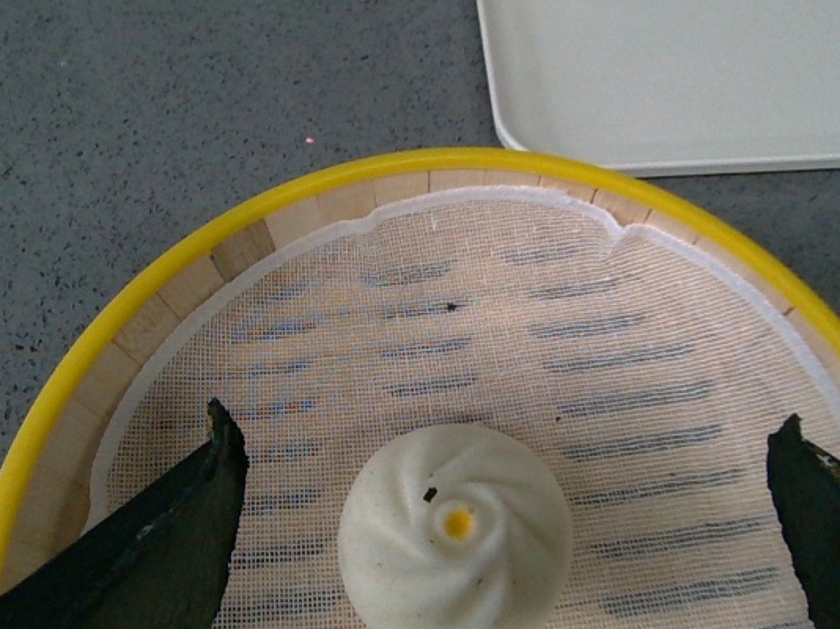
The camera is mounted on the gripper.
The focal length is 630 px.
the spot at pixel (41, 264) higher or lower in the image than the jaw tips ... Higher.
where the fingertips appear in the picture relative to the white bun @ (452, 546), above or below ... Above.
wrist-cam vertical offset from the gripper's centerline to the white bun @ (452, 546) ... Down: 0.041 metres.
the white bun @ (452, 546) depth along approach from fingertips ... 0.016 metres.
